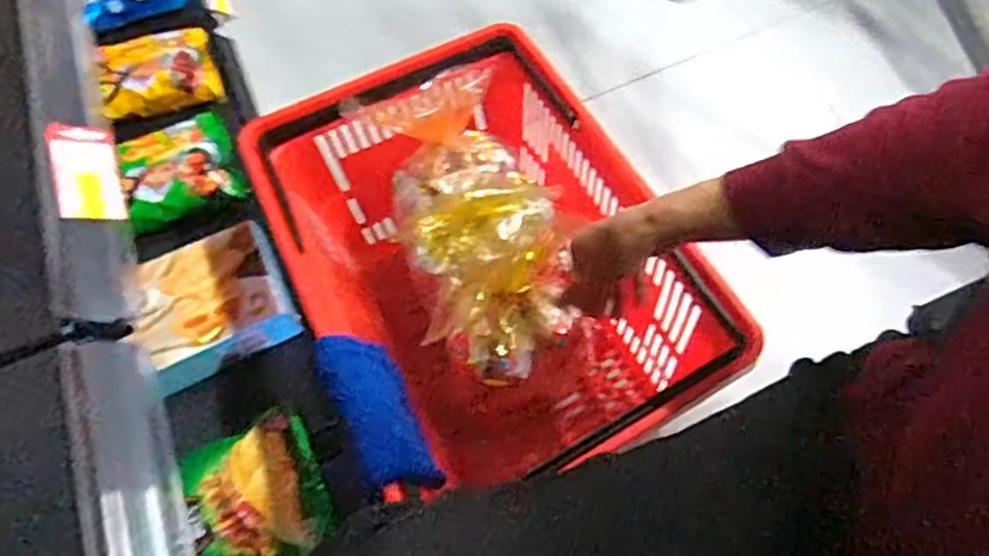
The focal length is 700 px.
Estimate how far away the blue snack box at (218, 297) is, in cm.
75.9
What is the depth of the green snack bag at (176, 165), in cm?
85.6
